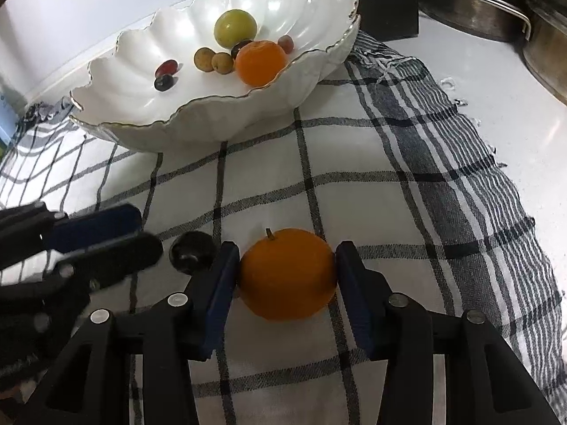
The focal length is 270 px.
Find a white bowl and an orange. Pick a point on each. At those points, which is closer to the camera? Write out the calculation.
White bowl: at (119, 106), depth ≈ 23.8 cm
Orange: at (287, 272), depth ≈ 10.2 cm
Comparison: 10.2 < 23.8
Closer: orange
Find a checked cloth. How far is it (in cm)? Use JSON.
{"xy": [377, 162], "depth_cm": 17.3}
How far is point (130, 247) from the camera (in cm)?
10.5
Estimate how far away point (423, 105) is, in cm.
19.8
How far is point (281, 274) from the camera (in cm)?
10.2
